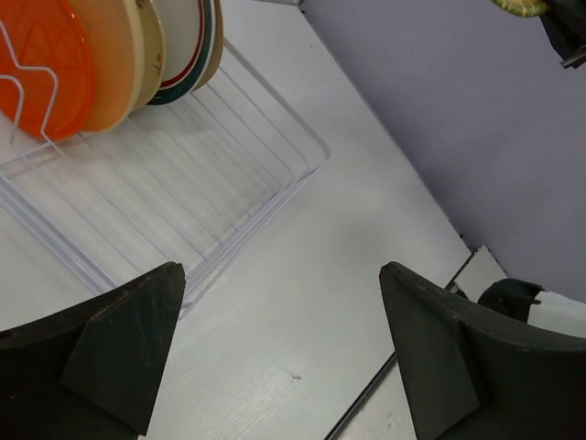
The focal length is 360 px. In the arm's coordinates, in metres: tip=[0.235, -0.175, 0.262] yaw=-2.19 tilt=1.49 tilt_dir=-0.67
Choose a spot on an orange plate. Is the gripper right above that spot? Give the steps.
Orange plate: pixel (46, 31)
Spot straight below the gripper: (146, 372)
Offset right in the image ≈ -0.166 m
Offset up in the image ≈ 0.248 m
Image right, in the arm's axes = (cos(yaw), sin(yaw)) = (cos(-2.19), sin(-2.19)) = (-0.580, -0.814)
Image up, in the arm's axes = (-sin(yaw), cos(yaw)) = (0.814, -0.580)
Move = offset right × image right + offset up × image up = -0.166 × (-0.580, -0.814) + 0.248 × (0.814, -0.580) = (0.298, -0.009) m
New position = tip + move = (0.235, -0.175) + (0.298, -0.009) = (0.533, -0.184) m
Length of the move = √(0.298² + (-0.009)²) = 0.298 m
Lined up (within 0.02 m)? 0.298 ≥ 0.02, so no
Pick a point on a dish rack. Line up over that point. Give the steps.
Dish rack: pixel (179, 185)
Spot straight below the gripper: (146, 372)
Offset right in the image ≈ -0.008 m (measured in the arm's xy plane; from this camera angle, the point appears right of the landing spot)
Offset up in the image ≈ 0.216 m
Image right, in the arm's axes = (cos(yaw), sin(yaw)) = (cos(-2.19), sin(-2.19)) = (-0.580, -0.814)
Image up, in the arm's axes = (-sin(yaw), cos(yaw)) = (0.814, -0.580)
Move = offset right × image right + offset up × image up = -0.008 × (-0.580, -0.814) + 0.216 × (0.814, -0.580) = (0.180, -0.119) m
New position = tip + move = (0.235, -0.175) + (0.180, -0.119) = (0.415, -0.294) m
Length of the move = √(0.180² + (-0.119)²) = 0.216 m
Lined up before moving (within 0.02 m)? 0.216 ≥ 0.02, so no
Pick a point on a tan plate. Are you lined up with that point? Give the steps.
Tan plate: pixel (111, 22)
Spot straight below the gripper: (146, 372)
Offset right in the image ≈ -0.116 m
Offset up in the image ≈ 0.235 m
Image right, in the arm's axes = (cos(yaw), sin(yaw)) = (cos(-2.19), sin(-2.19)) = (-0.580, -0.814)
Image up, in the arm's axes = (-sin(yaw), cos(yaw)) = (0.814, -0.580)
Move = offset right × image right + offset up × image up = -0.116 × (-0.580, -0.814) + 0.235 × (0.814, -0.580) = (0.259, -0.042) m
New position = tip + move = (0.235, -0.175) + (0.259, -0.042) = (0.494, -0.217) m
Length of the move = √(0.259² + (-0.042)²) = 0.262 m
Lined up (within 0.02 m)? 0.262 ≥ 0.02, so no
